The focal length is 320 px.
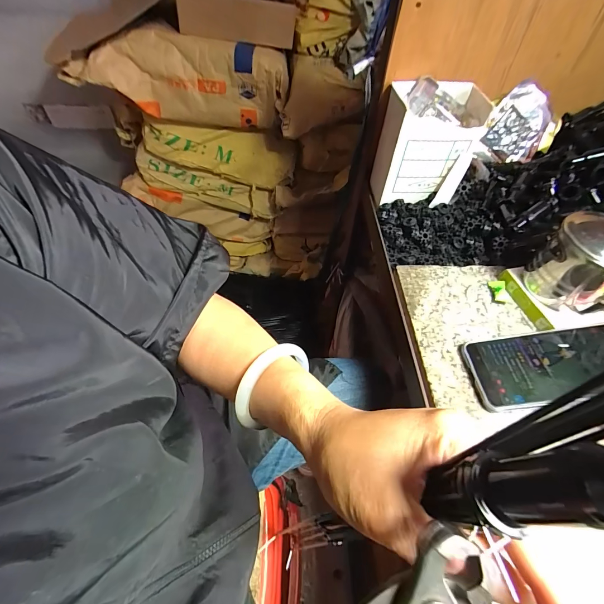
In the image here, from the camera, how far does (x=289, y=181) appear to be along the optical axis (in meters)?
1.018

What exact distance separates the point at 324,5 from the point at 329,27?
0.054m

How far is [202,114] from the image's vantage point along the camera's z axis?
0.882 meters

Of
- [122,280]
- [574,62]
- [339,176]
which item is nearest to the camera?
[122,280]

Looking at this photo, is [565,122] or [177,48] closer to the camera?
[565,122]

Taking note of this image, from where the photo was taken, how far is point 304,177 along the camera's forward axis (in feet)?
3.489

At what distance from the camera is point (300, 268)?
131.3cm

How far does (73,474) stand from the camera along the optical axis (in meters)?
0.164

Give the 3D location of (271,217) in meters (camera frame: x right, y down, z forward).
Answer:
(-0.111, -0.302, 1.145)

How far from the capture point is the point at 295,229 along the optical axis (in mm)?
1252

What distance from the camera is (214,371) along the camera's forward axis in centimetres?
25.0

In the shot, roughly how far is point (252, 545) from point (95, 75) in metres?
1.045

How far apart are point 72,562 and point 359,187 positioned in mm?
611

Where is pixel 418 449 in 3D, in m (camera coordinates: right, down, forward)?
(0.052, 0.065, 0.141)

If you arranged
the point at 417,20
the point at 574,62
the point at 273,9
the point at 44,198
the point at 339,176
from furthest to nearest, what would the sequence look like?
the point at 339,176
the point at 273,9
the point at 574,62
the point at 417,20
the point at 44,198

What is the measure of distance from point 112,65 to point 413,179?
2.651 feet

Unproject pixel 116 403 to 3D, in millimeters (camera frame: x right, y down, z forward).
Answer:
(-116, 64, 200)

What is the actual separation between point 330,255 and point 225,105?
49.0 cm

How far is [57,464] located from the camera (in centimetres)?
15.8

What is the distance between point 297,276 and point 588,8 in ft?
3.364

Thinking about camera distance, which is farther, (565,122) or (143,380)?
(565,122)

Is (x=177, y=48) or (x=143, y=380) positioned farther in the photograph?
(x=177, y=48)

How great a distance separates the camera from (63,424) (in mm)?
165
